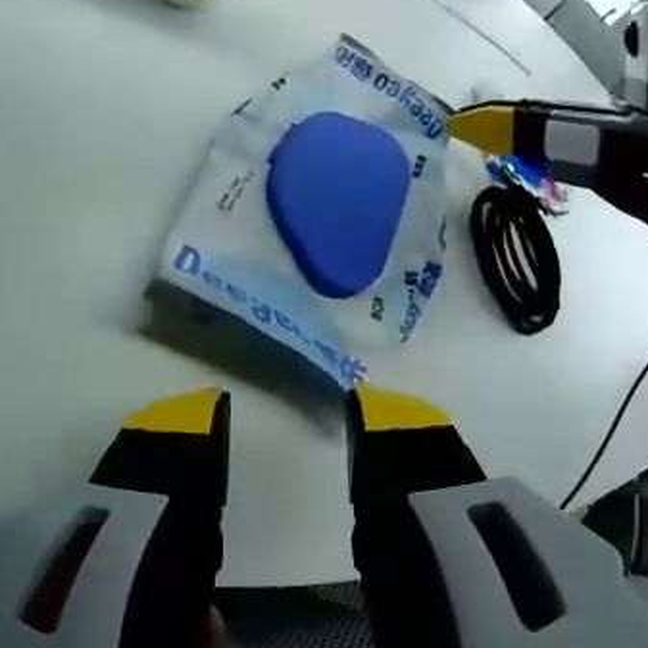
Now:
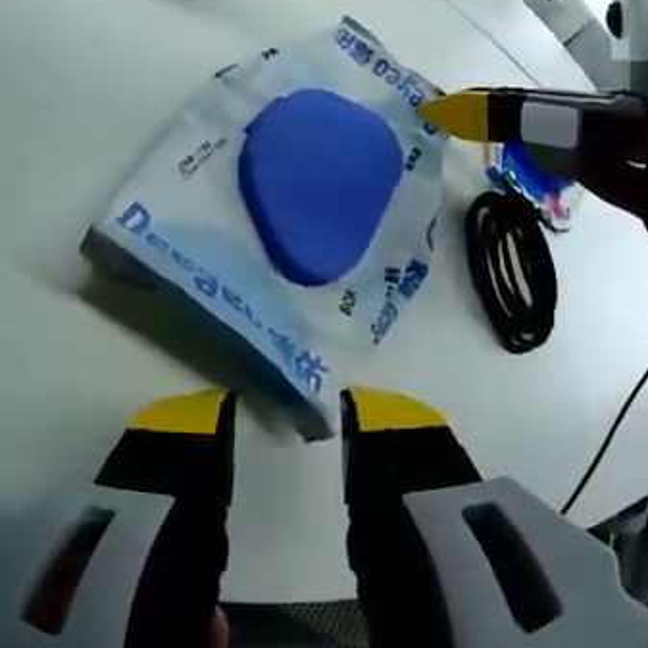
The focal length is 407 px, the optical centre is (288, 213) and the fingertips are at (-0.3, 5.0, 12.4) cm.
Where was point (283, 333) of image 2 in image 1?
[326, 343]
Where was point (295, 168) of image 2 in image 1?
[317, 190]
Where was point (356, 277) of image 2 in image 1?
[381, 285]
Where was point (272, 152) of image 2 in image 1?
[294, 178]
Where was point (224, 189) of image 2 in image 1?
[258, 219]
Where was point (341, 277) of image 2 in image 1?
[368, 287]
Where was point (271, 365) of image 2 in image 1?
[324, 373]
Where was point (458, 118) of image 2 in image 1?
[481, 135]
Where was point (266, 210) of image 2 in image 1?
[297, 234]
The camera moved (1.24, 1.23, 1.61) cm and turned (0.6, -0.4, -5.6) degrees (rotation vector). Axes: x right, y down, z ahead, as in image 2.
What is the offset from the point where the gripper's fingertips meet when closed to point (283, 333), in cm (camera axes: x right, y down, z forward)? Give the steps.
Match in image 1: (326, 343)
Lens distortion: small
With the camera's turn undone = (326, 343) rotated by (-0.6, 0.4, 5.6) degrees = (316, 351)
Shift in x = 316 - 283 = 33 px
Pixels from centre = 316 - 288 = 28 px
Depth = (focal length * move right - pixels from centre * move ahead) / shift = (407 * 1.24 - 28 * 1.61) / 33 = (504.68 - 45.08) / 33 = 459.6 / 33 = 13.9 cm
Right of the camera = (x - centre x) * depth / focal length = (283 - 288) * 13.9 / 407 = -0.2 cm
Down from the camera = (y - centre y) * depth / focal length = (333 - 213) * 13.9 / 407 = 4.1 cm
Offset = (right, down, depth) - fingertips = (-0.2, 4.1, 13.9) - (-0.3, 5.0, 12.4) = (0.1, -0.9, 1.5) cm
Is that point where the fingertips would close? maybe
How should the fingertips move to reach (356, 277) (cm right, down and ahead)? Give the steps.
Match in image 1: (381, 285)
Lens distortion: small
With the camera's turn undone = (381, 285) rotated by (-0.6, 0.4, 5.6) degrees = (376, 298)
Shift in y = 298 - 277 = 21 px
Pixels from centre = 298 - 213 = 85 px
Depth = (focal length * move down - pixels from centre * move ahead) / shift = (407 * 1.23 - 85 * 1.61) / 21 = (500.61 - 136.85) / 21 = 363.76 / 21 = 17.3 cm
Right of the camera = (x - centre x) * depth / focal length = (356 - 288) * 17.3 / 407 = 2.9 cm
Down from the camera = (y - centre y) * depth / focal length = (277 - 213) * 17.3 / 407 = 2.7 cm
Offset = (right, down, depth) - fingertips = (2.9, 2.7, 17.3) - (-0.3, 5.0, 12.4) = (3.2, -2.3, 4.9) cm
Is that point where the fingertips would close? no
